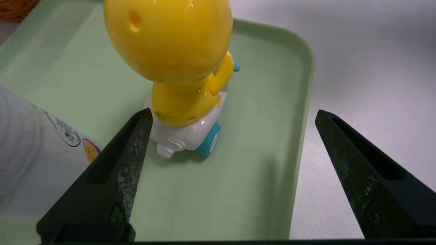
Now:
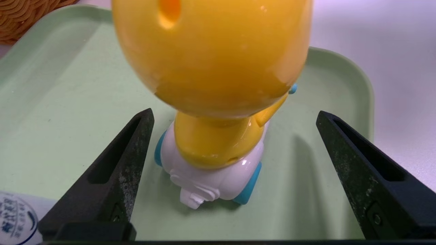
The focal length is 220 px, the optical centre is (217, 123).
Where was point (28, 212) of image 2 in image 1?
[74, 131]
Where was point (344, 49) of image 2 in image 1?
[302, 30]
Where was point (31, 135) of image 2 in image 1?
[49, 97]
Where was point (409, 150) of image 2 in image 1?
[341, 107]
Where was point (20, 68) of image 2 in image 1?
[32, 43]
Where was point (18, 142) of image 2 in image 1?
[38, 102]
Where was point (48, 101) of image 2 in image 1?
[59, 71]
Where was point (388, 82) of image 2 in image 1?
[332, 57]
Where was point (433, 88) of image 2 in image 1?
[364, 62]
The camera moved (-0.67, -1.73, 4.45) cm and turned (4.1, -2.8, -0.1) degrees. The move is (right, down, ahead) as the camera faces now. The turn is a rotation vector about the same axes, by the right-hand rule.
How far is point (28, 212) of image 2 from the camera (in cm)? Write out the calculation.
Match in image 1: (74, 131)
Lens distortion: small
Without the rotation = (74, 131) rotated by (-4.1, 2.8, 0.1) degrees = (88, 146)
Parallax in y = 146 - 212 = -66 px
Pixels from centre = 146 - 123 = 23 px
Depth = (focal length * move down - pixels from centre * move ahead) / parallax = (220 * (-1.73) - 23 * 4.45) / (-66) = (-380.6 - 102.35) / (-66) = -482.95 / (-66) = 7.3 cm
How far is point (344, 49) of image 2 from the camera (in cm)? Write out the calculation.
Match in image 1: (302, 30)
Lens distortion: small
Without the rotation = (302, 30) rotated by (-4.1, 2.8, 0.1) degrees = (312, 47)
Parallax in x = 312 - 344 = -32 px
Pixels from centre = 312 - 217 = 95 px
Depth = (focal length * move right - pixels from centre * move ahead) / parallax = (220 * (-0.67) - 95 * 4.45) / (-32) = (-147.4 - 422.75) / (-32) = -570.15 / (-32) = 17.8 cm
